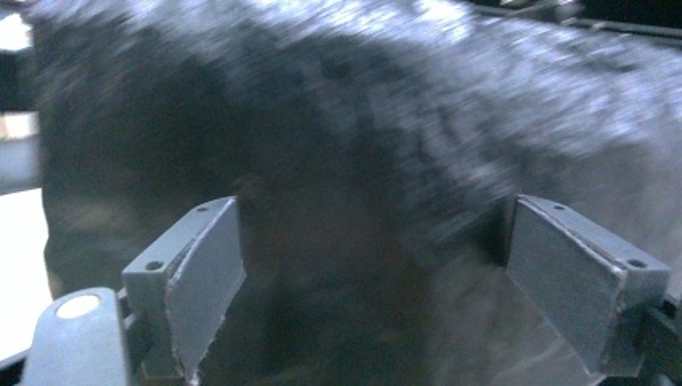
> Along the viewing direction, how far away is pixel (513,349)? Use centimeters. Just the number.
11.7
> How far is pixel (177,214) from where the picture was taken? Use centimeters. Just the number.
11.3
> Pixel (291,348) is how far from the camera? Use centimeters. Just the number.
11.5
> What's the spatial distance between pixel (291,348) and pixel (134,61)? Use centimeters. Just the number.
10.4
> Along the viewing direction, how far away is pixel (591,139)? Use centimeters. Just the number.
10.4
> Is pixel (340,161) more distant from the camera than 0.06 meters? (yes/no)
yes
